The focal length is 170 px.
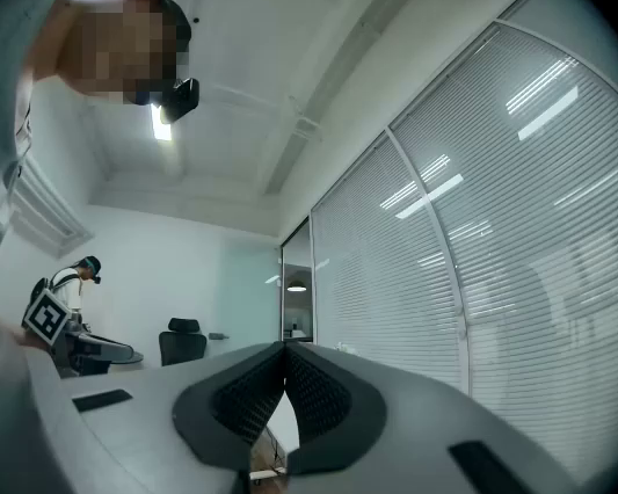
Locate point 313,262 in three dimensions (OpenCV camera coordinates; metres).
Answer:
(0.048, 0.157, 1.738)

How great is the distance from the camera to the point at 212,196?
252.7cm

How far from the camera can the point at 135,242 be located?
1.609 meters

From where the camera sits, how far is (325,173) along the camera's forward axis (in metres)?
1.832

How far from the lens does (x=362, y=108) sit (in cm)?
142.1

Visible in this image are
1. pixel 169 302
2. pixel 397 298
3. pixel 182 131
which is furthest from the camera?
pixel 182 131

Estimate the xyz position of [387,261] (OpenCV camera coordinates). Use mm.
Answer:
(482, 87, 1031)

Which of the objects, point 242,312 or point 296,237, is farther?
point 296,237

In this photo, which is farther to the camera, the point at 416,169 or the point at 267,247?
the point at 267,247

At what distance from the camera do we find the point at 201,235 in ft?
6.979

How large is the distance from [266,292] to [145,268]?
63.20 inches

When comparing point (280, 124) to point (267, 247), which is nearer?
point (280, 124)

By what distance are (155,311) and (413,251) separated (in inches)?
98.42

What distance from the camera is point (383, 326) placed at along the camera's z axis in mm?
947

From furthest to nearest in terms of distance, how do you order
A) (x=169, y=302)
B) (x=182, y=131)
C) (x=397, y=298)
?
(x=182, y=131), (x=169, y=302), (x=397, y=298)

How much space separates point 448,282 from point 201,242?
252.5 cm

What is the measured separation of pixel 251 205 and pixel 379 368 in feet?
9.954

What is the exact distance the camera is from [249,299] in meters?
2.125

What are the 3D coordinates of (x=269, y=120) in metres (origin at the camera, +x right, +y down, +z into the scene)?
(-0.496, -1.729, 2.024)

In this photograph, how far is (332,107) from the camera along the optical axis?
1.961 metres

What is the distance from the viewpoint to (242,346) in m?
1.851

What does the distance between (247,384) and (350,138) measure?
1.879m

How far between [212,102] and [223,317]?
8.921 feet
